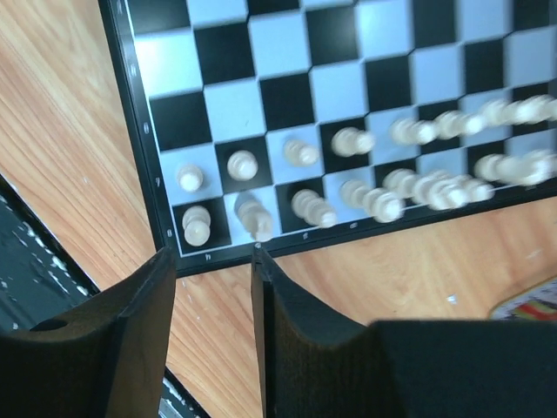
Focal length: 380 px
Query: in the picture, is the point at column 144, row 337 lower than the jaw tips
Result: Yes.
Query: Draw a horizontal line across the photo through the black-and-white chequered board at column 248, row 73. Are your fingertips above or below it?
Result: In the photo, the fingertips are below the black-and-white chequered board at column 248, row 73.
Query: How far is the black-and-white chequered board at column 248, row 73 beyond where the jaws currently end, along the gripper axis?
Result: 114 mm or so.
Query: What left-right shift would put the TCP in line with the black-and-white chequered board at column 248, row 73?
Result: Probably 17 mm to the right.
